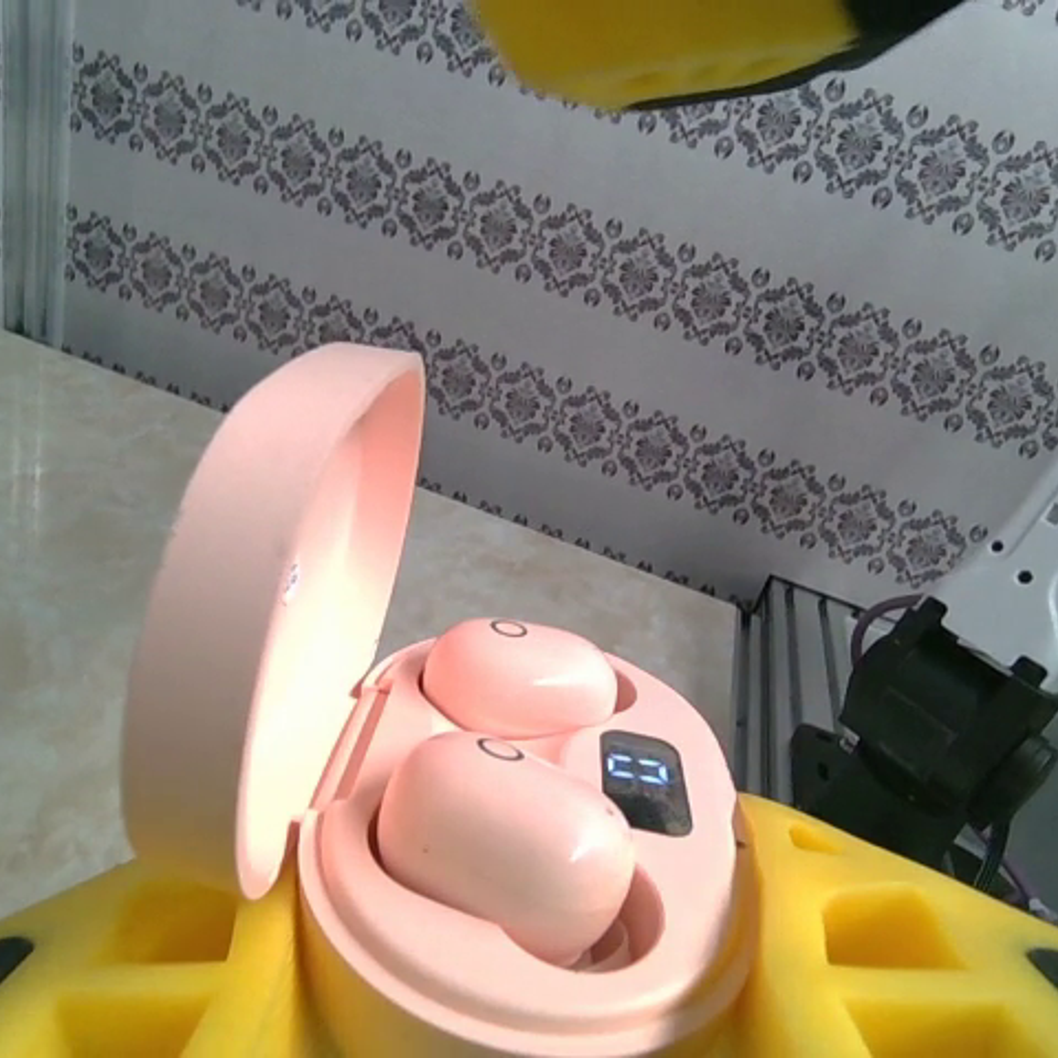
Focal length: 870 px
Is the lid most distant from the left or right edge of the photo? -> right
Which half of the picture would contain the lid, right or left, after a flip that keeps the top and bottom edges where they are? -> right
